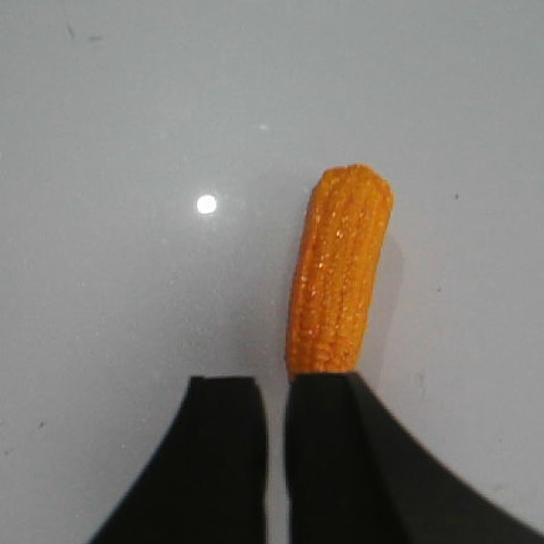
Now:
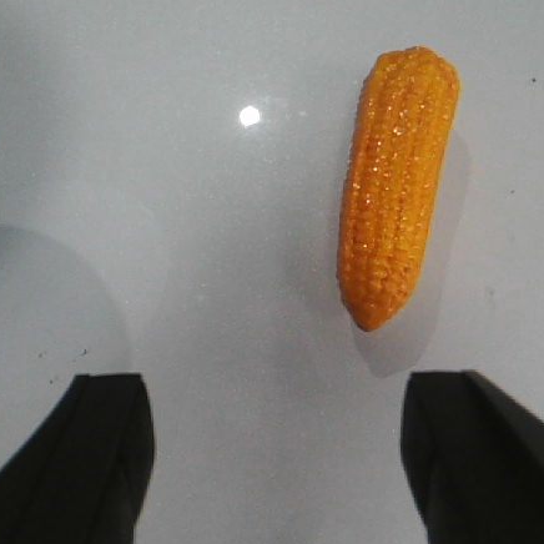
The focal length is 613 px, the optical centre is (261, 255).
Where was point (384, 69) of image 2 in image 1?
[330, 181]
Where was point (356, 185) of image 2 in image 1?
[303, 278]
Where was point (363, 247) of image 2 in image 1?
[308, 333]
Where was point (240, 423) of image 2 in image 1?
hidden
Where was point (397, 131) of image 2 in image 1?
[339, 234]
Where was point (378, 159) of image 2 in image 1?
[323, 256]
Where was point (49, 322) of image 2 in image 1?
[9, 395]
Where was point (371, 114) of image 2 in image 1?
[317, 218]
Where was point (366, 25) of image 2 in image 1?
[315, 141]
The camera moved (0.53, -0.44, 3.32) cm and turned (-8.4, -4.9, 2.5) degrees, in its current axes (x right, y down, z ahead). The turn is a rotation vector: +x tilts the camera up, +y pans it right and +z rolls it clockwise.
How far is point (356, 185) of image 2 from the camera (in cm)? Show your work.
Same point in image 1: (303, 278)
Lens distortion: small
With the camera's turn undone = (303, 278) rotated by (8.4, 4.9, -2.5) degrees = (356, 185)
Parallax in x = 356 - 356 = 0 px, too small to triangulate
Estimated depth: about 28.1 cm
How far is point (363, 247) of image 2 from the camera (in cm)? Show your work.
Same point in image 1: (308, 333)
Lens distortion: small
With the camera's turn undone = (308, 333) rotated by (8.4, 4.9, -2.5) degrees = (362, 240)
Parallax in y = 240 - 247 = -7 px, too small to triangulate
Estimated depth: about 27.1 cm
